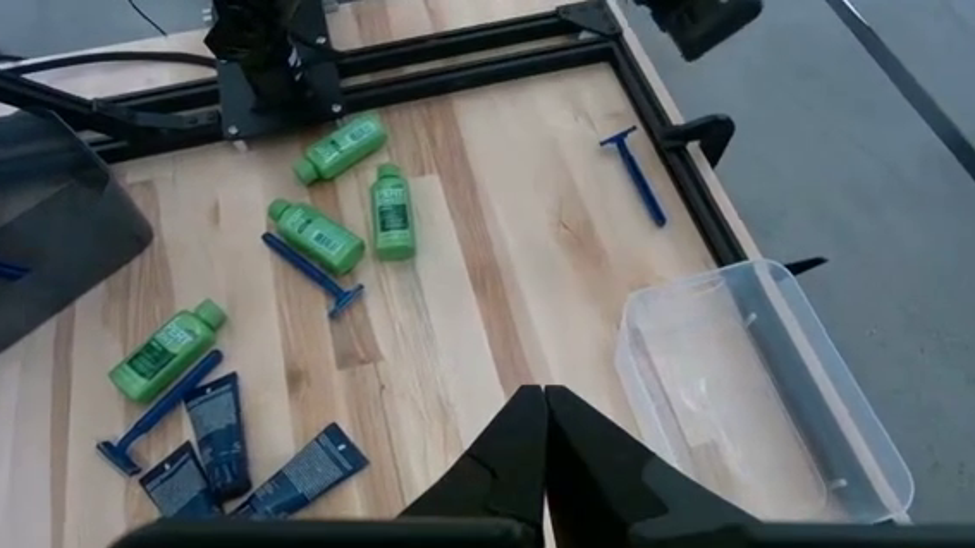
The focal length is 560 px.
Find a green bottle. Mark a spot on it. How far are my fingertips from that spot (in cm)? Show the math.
Where the fingertips would meet: pixel (545, 406), depth ≈ 10.9 cm
Green bottle: pixel (183, 340), depth ≈ 46.5 cm
Ahead = object depth − fingertip depth = 46.5 − 10.9 = 35.6 cm
Right of the fingertips ≈ -26.8 cm
Down from the fingertips ≈ 0.7 cm
Straight-line distance = √(ahead² + right² + down²) = √(35.6² + (-26.8)² + 0.7²) = 44.6 cm
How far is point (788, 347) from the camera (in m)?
0.456
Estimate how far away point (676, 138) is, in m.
0.564
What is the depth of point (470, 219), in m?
0.550
